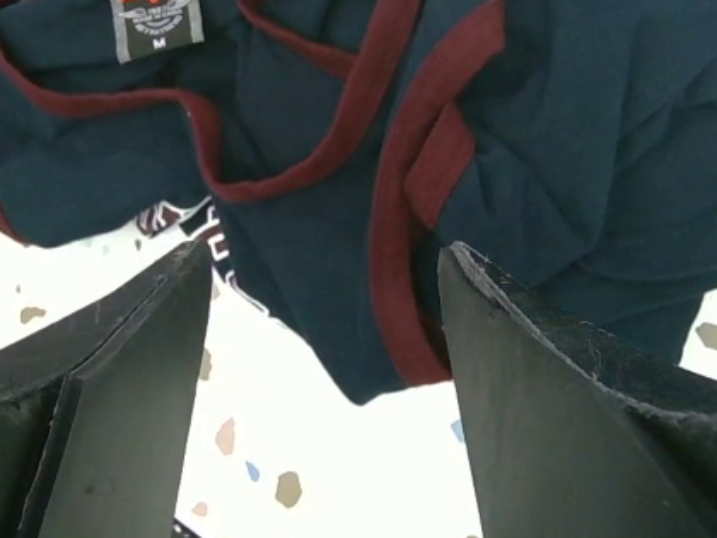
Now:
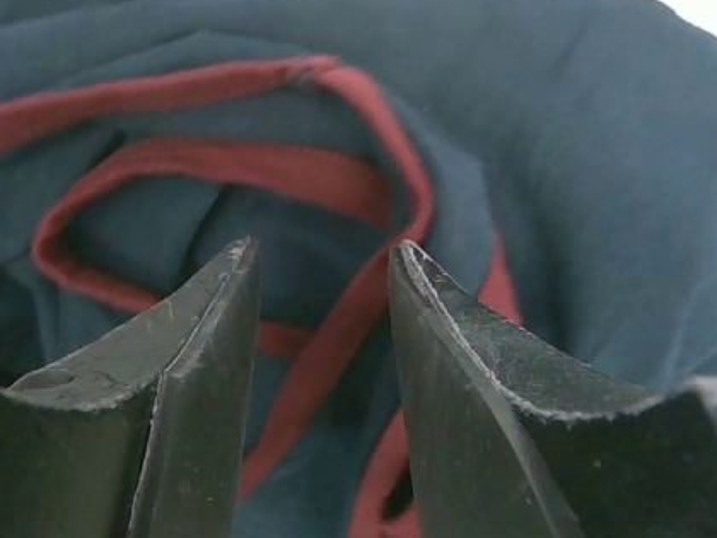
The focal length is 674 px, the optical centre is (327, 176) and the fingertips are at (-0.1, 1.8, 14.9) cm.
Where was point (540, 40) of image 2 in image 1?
out of view
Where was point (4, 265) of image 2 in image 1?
[227, 26]
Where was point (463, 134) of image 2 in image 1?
out of view
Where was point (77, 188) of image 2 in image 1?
out of view
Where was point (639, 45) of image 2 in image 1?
out of view
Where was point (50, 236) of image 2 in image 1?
out of view
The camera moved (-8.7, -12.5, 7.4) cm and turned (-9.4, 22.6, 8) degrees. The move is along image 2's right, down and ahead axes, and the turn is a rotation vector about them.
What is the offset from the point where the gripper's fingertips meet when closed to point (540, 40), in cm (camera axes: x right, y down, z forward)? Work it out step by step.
Match in image 1: out of view, so can't triangulate
Depth ≈ 17.9 cm
Right of the camera = (x - centre x) · depth / focal length = (540 - 327) · 17.9 / 674 = 5.7 cm
Down from the camera = (y - centre y) · depth / focal length = (40 - 176) · 17.9 / 674 = -3.6 cm
Offset = (right, down, depth) - fingertips = (5.7, -3.6, 17.9) - (-0.1, 1.8, 14.9) = (5.8, -5.4, 3.0) cm
Is that point where the fingertips would close? no
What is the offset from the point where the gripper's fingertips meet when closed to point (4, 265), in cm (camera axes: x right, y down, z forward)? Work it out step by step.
Match in image 1: (227, 26)
Lens distortion: small
With the camera's turn undone = (227, 26) rotated by (9.4, -22.6, -8) degrees = (-129, -92)
Shift in y = -92 - 265 = -357 px
Pixels from centre = -92 - 176 = -268 px
Depth = (focal length · move down - pixels from centre · move ahead) / shift = (674 · (-12.5) - (-268) · 7.4) / (-357) = (-8425 - (-1983.2)) / (-357) = -6441.8 / (-357) = 18.0 cm
Right of the camera = (x - centre x) · depth / focal length = (4 - 327) · 18.0 / 674 = -8.6 cm
Down from the camera = (y - centre y) · depth / focal length = (265 - 176) · 18.0 / 674 = 2.4 cm
Offset = (right, down, depth) - fingertips = (-8.6, 2.4, 18.0) - (-0.1, 1.8, 14.9) = (-8.5, 0.6, 3.1) cm
Is that point where the fingertips would close? no
